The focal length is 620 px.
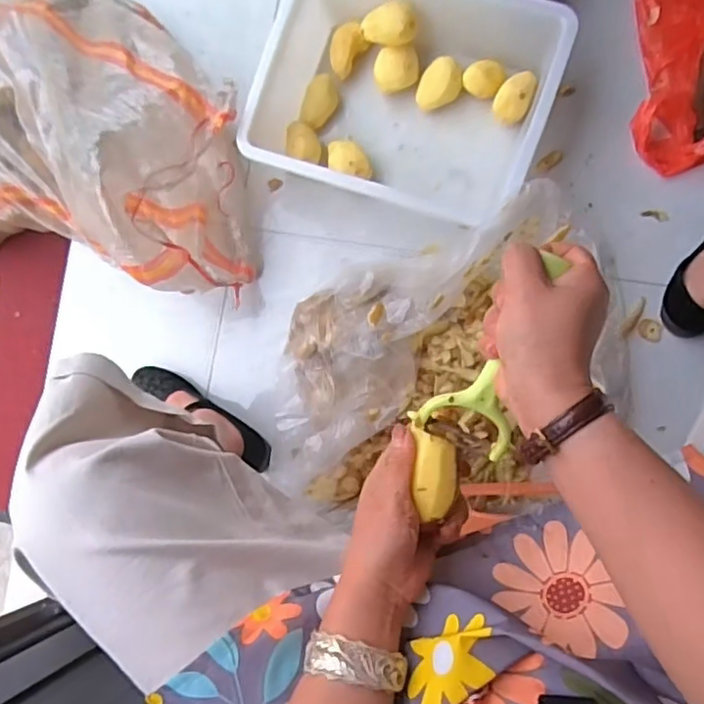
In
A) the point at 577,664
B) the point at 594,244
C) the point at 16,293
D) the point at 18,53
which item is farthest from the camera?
the point at 16,293

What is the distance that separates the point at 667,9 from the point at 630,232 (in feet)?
0.876

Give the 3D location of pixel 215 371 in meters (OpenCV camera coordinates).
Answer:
(-0.194, 0.030, 0.890)

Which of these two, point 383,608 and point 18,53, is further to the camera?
point 18,53

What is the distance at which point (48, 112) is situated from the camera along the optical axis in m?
0.816

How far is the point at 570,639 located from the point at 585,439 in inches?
6.55

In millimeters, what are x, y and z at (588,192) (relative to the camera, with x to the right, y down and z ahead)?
(304, -202, 827)

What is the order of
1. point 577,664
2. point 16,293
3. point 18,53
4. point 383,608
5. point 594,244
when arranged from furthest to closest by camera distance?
point 16,293 → point 18,53 → point 594,244 → point 383,608 → point 577,664

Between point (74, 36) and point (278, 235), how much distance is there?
1.130 feet

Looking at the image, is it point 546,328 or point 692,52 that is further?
point 692,52

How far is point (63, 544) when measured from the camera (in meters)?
0.410

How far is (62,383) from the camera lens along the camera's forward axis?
559mm

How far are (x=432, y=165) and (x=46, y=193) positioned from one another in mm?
518

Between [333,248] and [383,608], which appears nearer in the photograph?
[383,608]

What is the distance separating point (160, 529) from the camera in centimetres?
42.4

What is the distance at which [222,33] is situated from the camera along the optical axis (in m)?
0.936

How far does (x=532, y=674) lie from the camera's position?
1.225 ft

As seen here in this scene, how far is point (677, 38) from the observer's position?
808 millimetres

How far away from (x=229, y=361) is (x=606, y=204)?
545mm

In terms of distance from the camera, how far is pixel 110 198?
0.727 metres

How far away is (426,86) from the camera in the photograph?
2.770 feet

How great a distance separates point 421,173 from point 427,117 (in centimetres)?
7.3

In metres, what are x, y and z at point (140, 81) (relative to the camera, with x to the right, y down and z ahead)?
(-0.248, -0.314, 0.764)
